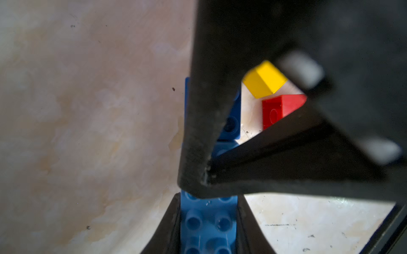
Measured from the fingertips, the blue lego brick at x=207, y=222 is 0.019 m away.
